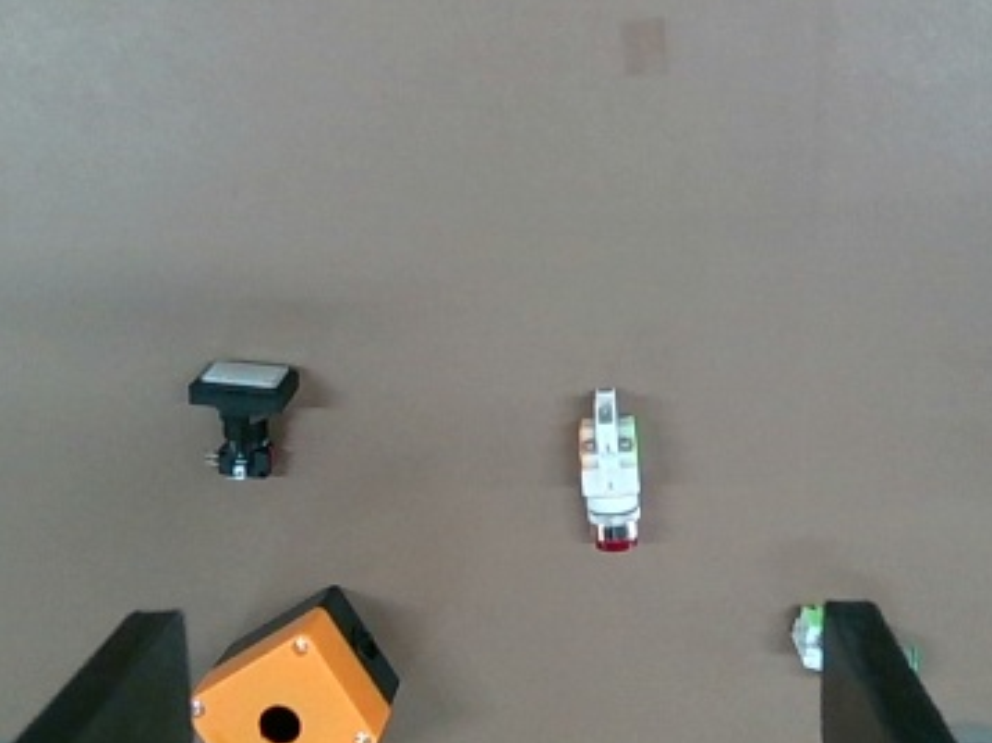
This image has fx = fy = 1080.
How far is the orange box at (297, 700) from the end of the gripper fingers?
Answer:
I estimate 43.6 cm.
